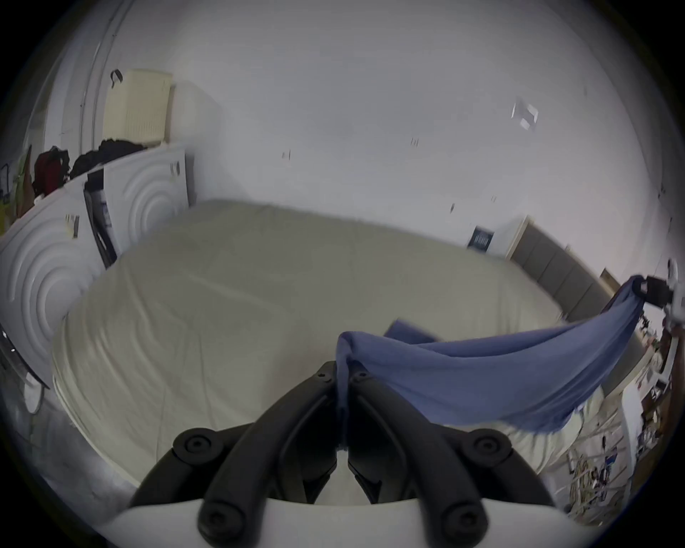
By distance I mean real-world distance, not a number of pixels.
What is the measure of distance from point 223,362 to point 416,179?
1159mm

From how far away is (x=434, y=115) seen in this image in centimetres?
78.0

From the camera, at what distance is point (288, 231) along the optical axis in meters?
0.861

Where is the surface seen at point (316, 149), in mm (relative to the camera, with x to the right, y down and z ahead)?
(-139, -668, 943)

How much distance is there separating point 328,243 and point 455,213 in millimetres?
812

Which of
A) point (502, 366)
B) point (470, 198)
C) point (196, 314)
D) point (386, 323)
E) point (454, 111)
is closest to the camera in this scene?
point (502, 366)

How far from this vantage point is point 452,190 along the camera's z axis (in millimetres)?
1000

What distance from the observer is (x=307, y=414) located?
62 mm

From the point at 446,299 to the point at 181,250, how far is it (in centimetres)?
99.4

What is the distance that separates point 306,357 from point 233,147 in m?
1.205

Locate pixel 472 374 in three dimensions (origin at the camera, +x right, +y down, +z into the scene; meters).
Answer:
(0.109, 0.084, 0.134)

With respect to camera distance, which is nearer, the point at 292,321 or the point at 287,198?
the point at 292,321

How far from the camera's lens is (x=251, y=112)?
81.4 centimetres

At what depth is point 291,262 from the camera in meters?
0.674

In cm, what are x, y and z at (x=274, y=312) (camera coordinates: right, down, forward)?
(-16.9, 9.5, 48.2)

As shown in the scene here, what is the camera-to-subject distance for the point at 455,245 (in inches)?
46.84

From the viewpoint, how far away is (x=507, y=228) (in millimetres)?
1071

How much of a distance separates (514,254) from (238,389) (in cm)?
165.0

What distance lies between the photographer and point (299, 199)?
1106 millimetres

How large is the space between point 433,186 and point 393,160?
0.269m

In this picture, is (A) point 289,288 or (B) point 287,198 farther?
(B) point 287,198

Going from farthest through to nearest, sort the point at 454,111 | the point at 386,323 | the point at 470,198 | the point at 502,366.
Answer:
the point at 470,198 → the point at 454,111 → the point at 386,323 → the point at 502,366

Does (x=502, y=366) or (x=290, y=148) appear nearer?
(x=502, y=366)
